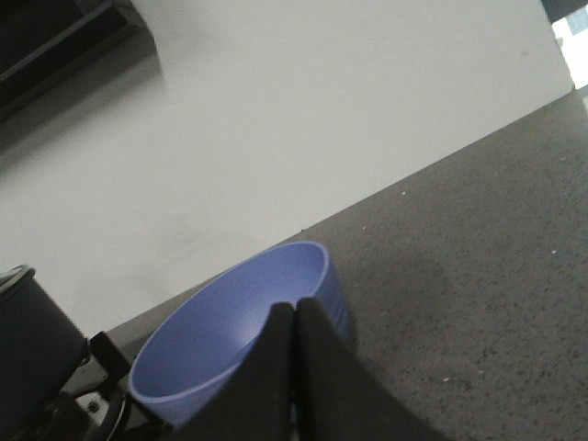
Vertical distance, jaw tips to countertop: 121 mm
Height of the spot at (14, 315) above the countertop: 129 mm
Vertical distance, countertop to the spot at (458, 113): 40 mm
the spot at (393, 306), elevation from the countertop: 0 mm
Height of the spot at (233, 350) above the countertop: 21 mm
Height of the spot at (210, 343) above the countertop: 38 mm
